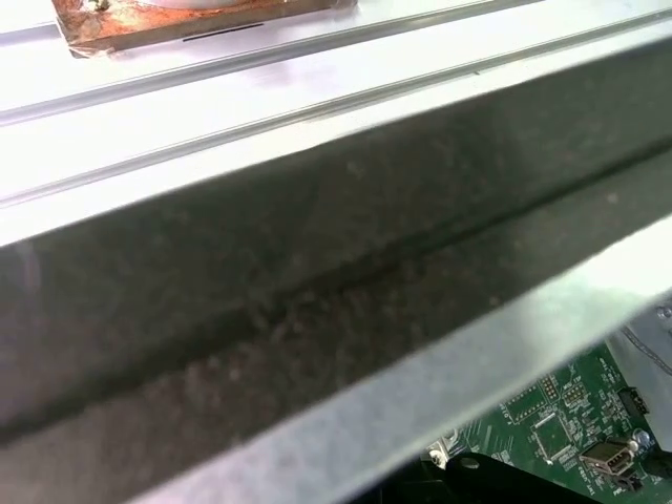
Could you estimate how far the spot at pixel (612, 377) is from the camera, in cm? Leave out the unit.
20
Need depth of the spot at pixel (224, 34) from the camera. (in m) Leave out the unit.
0.22
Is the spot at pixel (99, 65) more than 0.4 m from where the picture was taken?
No.
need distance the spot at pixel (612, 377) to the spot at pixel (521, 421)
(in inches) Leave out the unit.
2
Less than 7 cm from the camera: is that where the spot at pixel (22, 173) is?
No.
